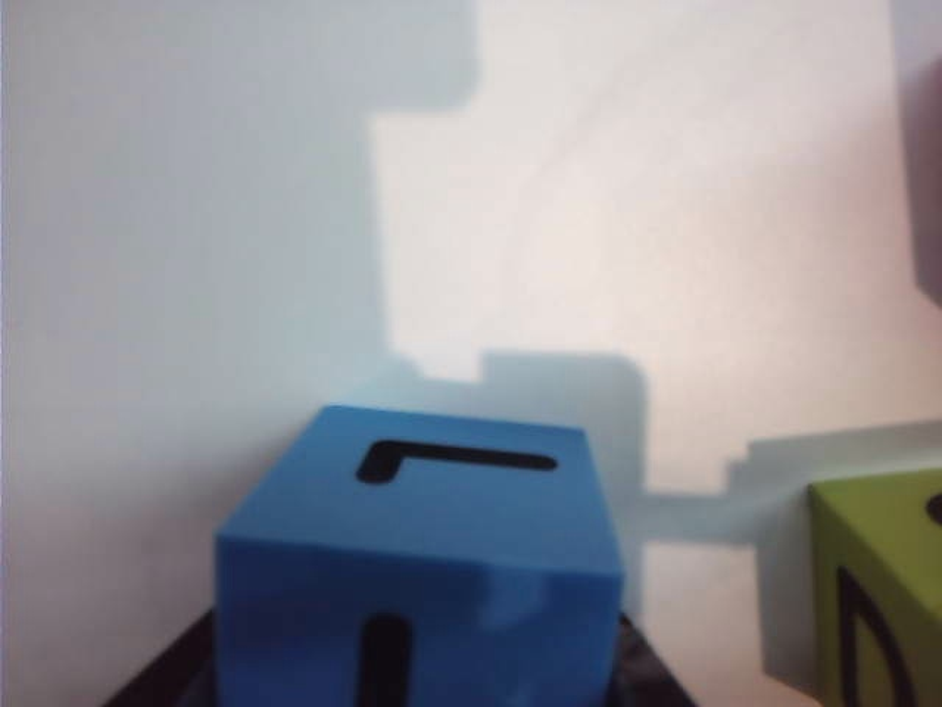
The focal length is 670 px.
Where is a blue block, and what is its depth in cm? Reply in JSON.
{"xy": [420, 560], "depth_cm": 7.5}
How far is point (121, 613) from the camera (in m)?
0.144
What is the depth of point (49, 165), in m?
0.121
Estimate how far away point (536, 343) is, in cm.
12.5
